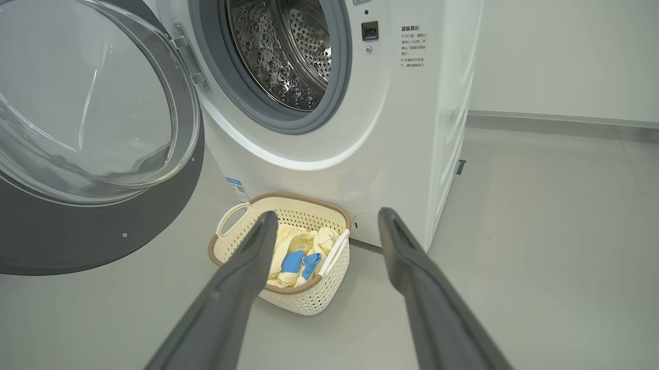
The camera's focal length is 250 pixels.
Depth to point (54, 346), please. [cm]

about 57.5cm

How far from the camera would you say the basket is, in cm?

about 44.7cm

